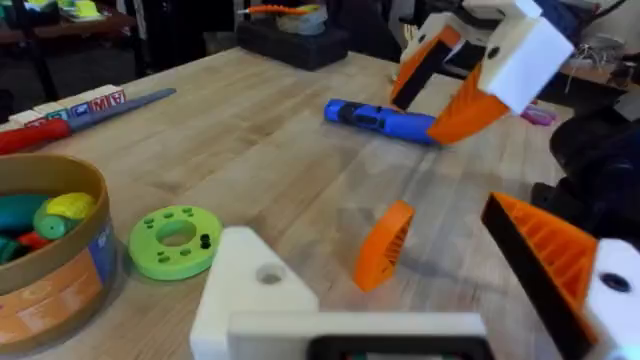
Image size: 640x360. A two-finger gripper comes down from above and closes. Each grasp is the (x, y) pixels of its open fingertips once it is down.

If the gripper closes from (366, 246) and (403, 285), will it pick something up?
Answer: No

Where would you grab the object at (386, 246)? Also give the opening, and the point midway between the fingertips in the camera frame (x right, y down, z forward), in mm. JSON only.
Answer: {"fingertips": [[371, 222], [402, 253]], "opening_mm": 43, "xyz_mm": [62, 48, 329]}

